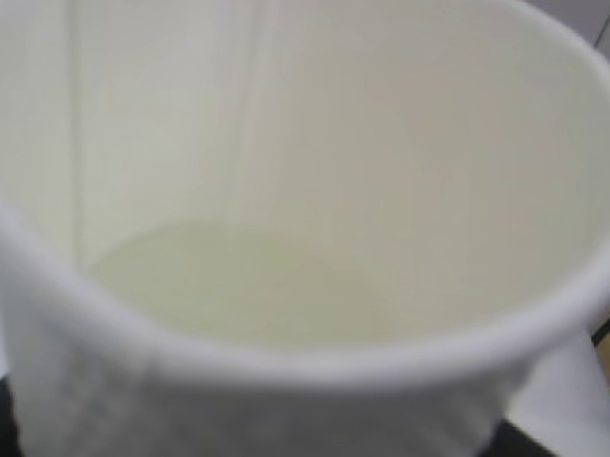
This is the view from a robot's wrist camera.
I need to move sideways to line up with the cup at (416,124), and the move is 2.9 cm to the right.
